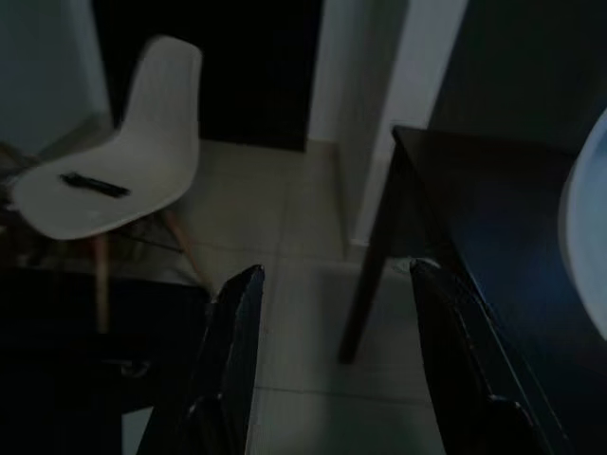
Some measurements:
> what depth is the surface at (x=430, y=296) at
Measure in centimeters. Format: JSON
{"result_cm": 9.1}
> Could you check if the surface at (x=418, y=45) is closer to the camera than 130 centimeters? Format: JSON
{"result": true}
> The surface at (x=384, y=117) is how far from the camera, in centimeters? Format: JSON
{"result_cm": 105.1}
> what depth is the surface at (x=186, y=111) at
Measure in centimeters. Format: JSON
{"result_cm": 89.7}
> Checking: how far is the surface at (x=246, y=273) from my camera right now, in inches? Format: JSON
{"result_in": 3.9}
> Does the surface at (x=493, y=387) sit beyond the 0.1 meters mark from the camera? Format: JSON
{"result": false}
